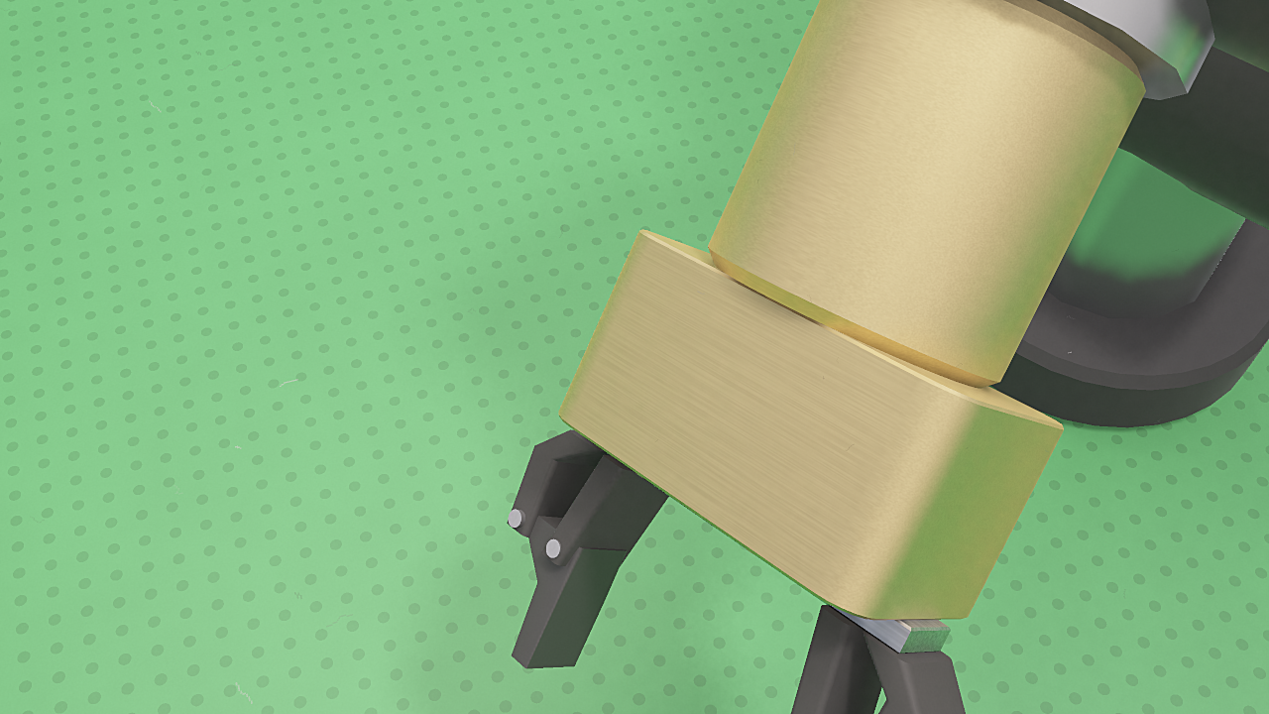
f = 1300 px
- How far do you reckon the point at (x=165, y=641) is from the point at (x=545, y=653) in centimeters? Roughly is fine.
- About 20 cm.
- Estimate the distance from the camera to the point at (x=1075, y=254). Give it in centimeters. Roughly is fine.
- About 49 cm.
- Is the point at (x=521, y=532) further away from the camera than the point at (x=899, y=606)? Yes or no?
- Yes.
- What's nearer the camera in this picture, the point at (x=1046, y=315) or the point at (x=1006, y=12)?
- The point at (x=1006, y=12).
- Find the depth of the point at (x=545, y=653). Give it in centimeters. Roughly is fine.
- About 32 cm.
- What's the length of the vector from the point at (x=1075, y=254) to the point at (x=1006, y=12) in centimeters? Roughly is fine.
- About 27 cm.
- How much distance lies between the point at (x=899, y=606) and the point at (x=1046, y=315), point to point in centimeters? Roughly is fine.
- About 28 cm.
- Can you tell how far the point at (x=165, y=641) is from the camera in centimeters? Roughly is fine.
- About 46 cm.
